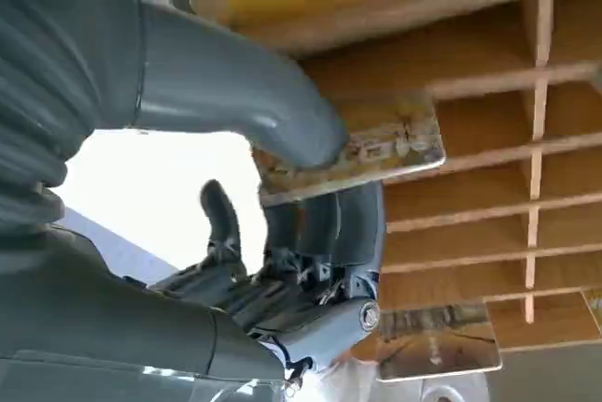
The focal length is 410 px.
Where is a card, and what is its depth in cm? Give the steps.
Location: (437, 341)
Edges: (376, 348), (494, 335)
Span in the image = sqrt((494 - 376)**2 + (348 - 335)**2) = 119 px
True span ~ 5.4 cm
Distance = focal length * true span / span in the image = 410 * 5.4 / 119 = 18.6 cm
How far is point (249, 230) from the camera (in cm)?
36.4
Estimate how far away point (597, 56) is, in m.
0.12
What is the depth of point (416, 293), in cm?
20.7
